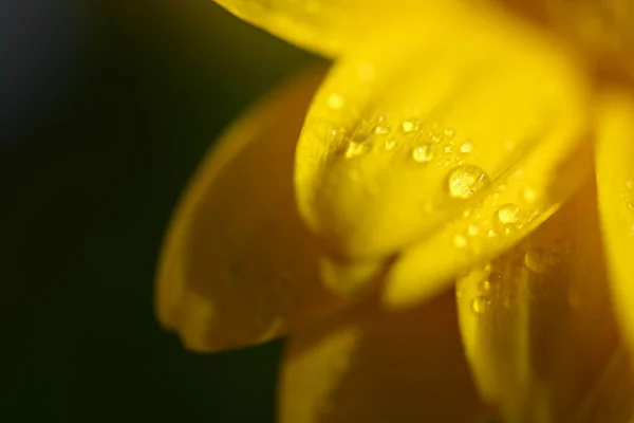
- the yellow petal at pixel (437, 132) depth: 5.2 cm.
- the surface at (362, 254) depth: 5.2 cm.
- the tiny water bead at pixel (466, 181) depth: 5.1 cm.
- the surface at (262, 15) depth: 5.2 cm.
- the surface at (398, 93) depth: 5.4 cm.
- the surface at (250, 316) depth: 5.5 cm.
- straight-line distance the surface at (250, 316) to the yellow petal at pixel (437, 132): 1.0 cm.
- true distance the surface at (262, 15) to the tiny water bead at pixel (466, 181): 1.0 cm.
